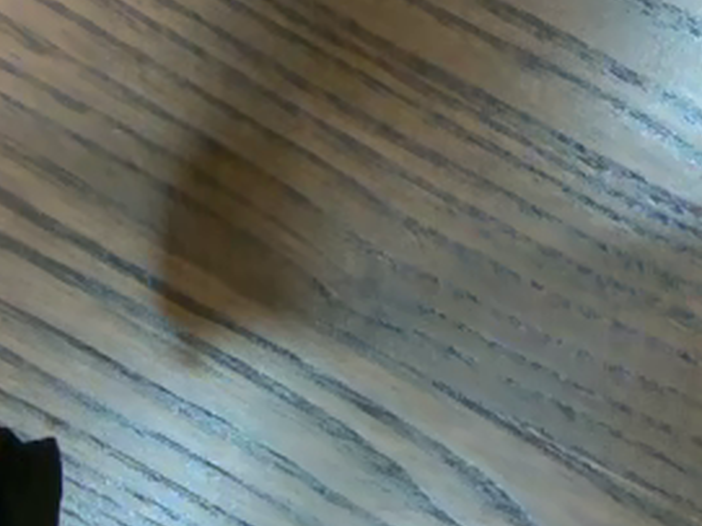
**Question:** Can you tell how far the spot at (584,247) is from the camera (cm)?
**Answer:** 11.3

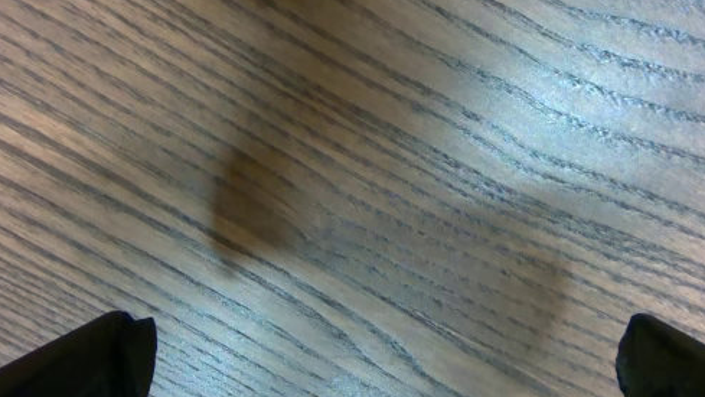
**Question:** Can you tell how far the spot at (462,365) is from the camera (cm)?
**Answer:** 12.5

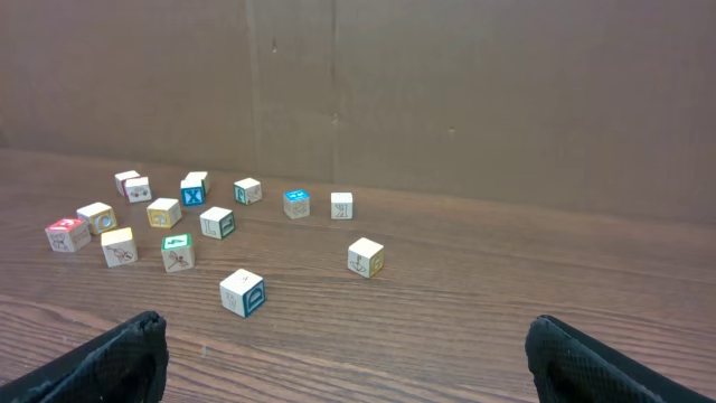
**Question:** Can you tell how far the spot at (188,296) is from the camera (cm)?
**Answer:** 37.4

